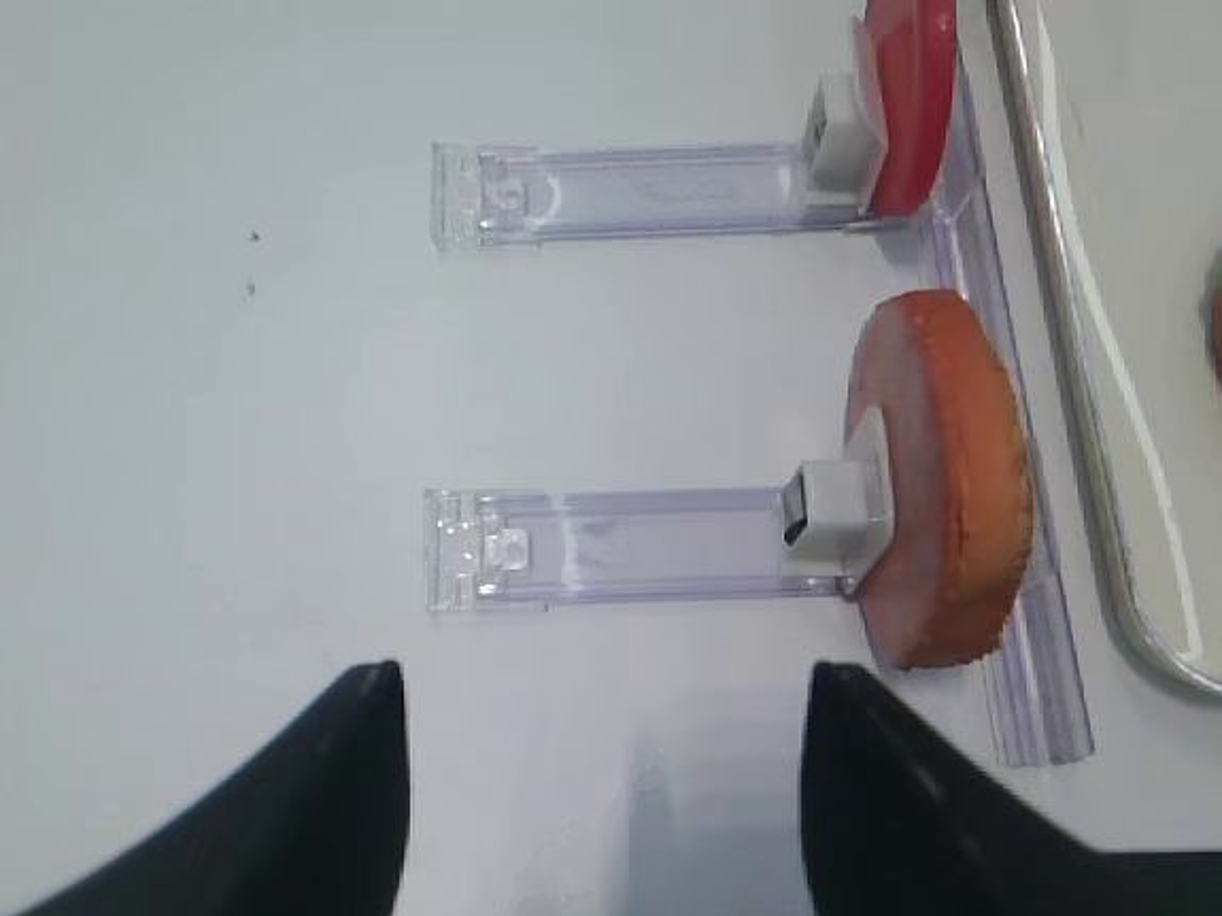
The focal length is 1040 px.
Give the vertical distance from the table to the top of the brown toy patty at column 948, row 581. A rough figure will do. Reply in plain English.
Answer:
The top of the brown toy patty at column 948, row 581 is 0.10 meters above the table.
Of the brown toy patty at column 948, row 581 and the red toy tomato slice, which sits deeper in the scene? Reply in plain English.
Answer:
From the camera's viewpoint, the farther of the brown toy patty at column 948, row 581 and the red toy tomato slice is the red toy tomato slice.
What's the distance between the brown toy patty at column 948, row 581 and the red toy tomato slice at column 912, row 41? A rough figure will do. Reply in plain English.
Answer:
Between the brown toy patty at column 948, row 581 and the red toy tomato slice at column 912, row 41, the distance is 0.16 meters.
